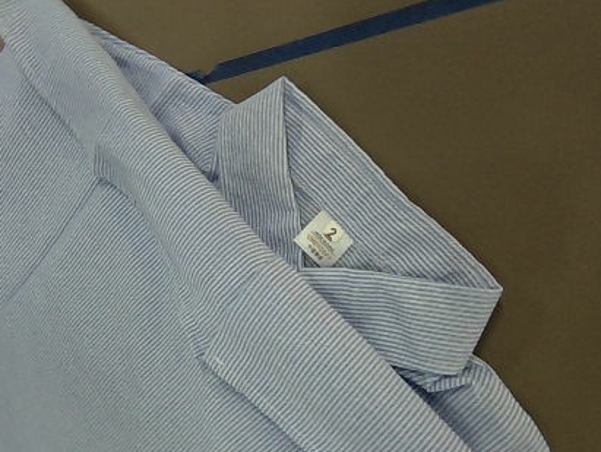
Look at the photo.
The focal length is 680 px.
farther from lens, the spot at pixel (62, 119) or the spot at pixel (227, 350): the spot at pixel (62, 119)
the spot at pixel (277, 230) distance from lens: 378 mm
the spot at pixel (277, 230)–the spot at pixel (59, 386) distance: 186 mm
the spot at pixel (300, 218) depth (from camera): 373 mm
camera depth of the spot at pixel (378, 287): 352 mm
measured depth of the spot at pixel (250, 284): 340 mm
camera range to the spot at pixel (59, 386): 429 mm
